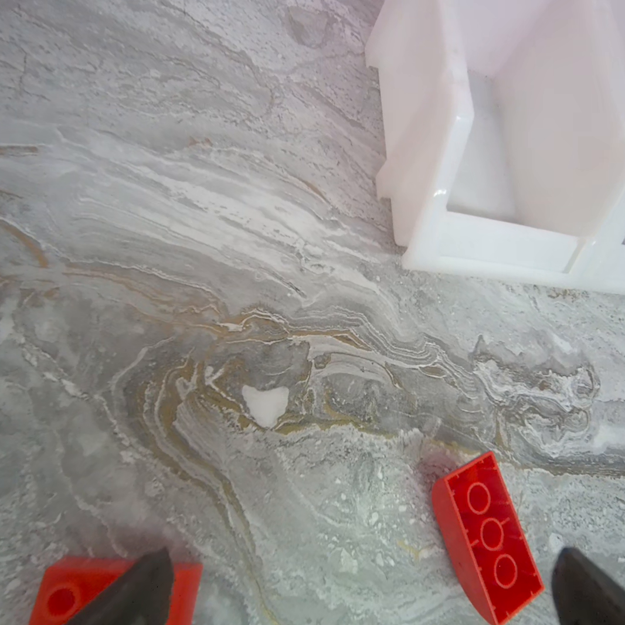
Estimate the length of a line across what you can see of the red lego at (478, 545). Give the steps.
True span ~ 3.8 cm
Edge pixels: (449, 556), (522, 529)
Apparent span = sqrt((522 - 449)**2 + (556 - 529)**2) = 78 px
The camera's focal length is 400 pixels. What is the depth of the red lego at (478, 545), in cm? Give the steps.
Depth = focal length * true span / apparent span = 400 * 3.8 / 78 = 19.5 cm
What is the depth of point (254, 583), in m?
0.161
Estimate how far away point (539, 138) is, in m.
0.260
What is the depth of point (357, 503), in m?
0.186
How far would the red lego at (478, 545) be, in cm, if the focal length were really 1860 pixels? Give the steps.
Depth = focal length * true span / apparent span = 1860 * 3.8 / 78 = 90.6 cm
